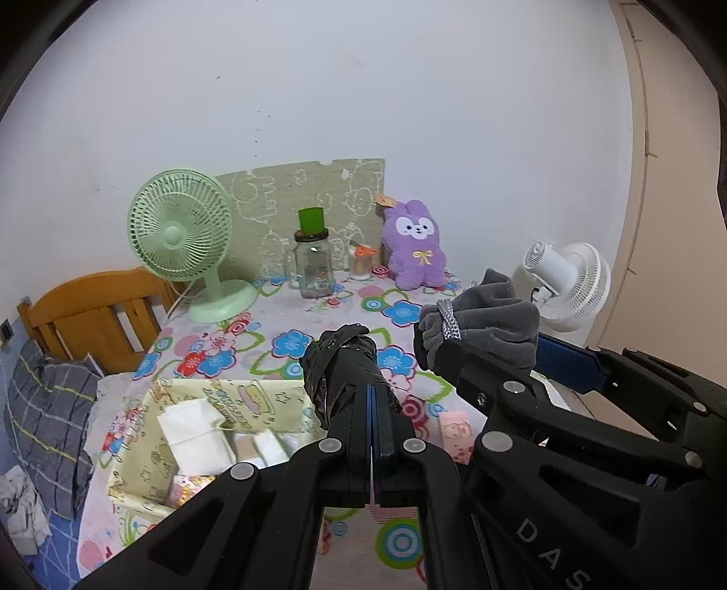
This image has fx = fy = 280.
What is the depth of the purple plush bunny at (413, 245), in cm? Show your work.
Actual size ≈ 11.8 cm
Edge pixels: (390, 251), (439, 240)
Size in pixels = √((439 − 390)² + (251 − 240)²) = 50 px
Depth = focal length × actual size ÷ size in pixels = 280 × 11.8 ÷ 50 = 66.1 cm
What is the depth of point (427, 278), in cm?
61.6
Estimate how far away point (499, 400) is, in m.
0.07
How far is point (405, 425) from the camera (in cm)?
9.2
